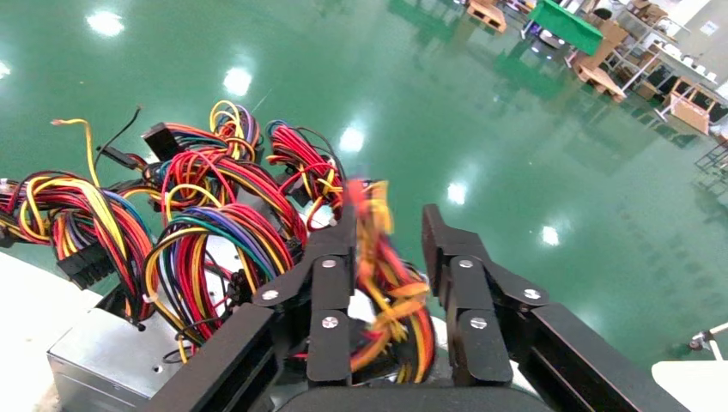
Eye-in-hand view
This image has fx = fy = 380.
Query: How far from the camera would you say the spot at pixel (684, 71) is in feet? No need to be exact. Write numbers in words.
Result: Twelve feet.
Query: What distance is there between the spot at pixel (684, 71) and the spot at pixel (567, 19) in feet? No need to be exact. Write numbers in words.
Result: Five feet.
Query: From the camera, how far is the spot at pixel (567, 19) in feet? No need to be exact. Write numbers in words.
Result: Ten feet.
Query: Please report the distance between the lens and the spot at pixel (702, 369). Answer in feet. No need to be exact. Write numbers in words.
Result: Two feet.
